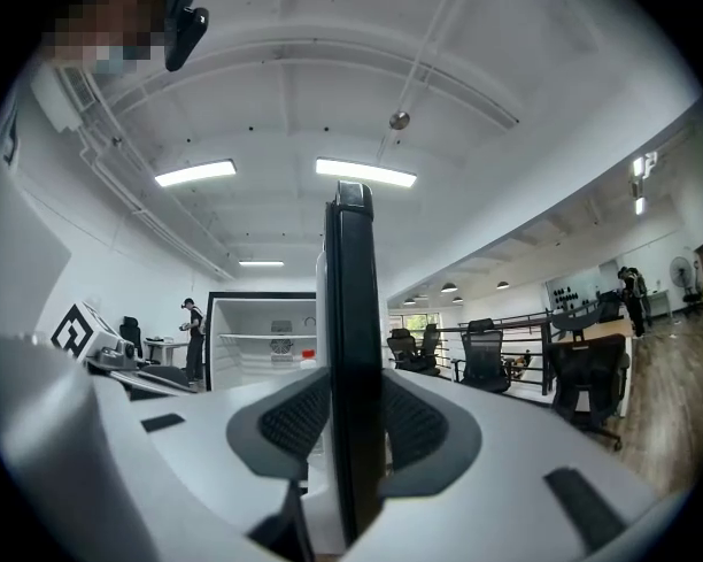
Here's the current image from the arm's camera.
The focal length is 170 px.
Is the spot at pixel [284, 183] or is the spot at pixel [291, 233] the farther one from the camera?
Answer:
The spot at pixel [291, 233].
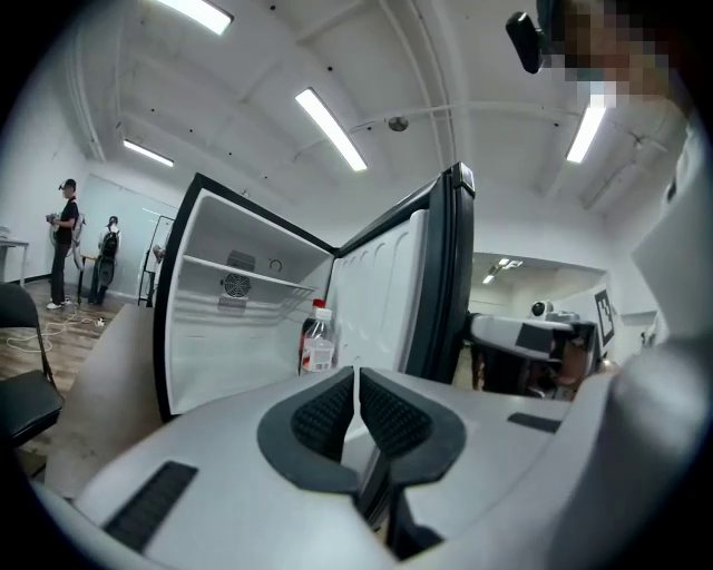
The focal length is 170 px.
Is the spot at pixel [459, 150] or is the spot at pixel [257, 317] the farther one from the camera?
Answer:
The spot at pixel [459, 150].
